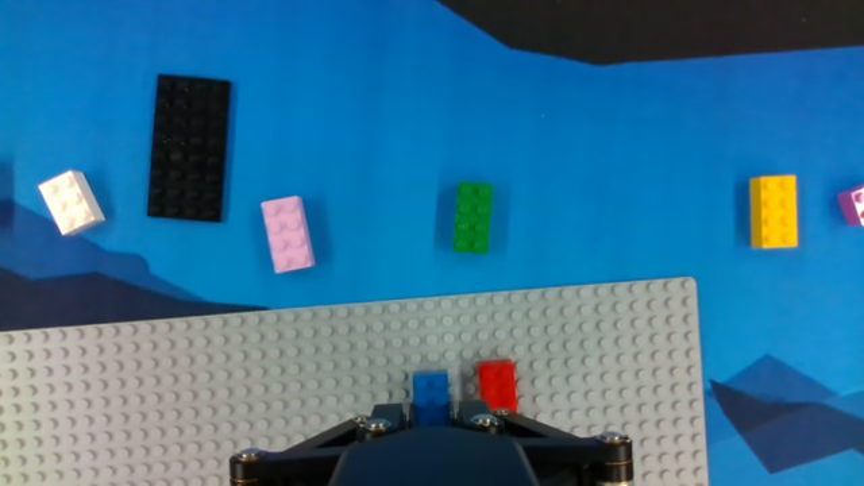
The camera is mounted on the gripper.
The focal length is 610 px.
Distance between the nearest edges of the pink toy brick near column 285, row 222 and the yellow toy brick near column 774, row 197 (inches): 7.8
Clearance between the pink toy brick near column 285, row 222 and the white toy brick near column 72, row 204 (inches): 2.8
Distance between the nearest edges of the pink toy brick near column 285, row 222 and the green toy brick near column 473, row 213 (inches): 2.5
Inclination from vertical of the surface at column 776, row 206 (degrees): 87
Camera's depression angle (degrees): 89
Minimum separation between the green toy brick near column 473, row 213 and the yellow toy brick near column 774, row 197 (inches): 4.6
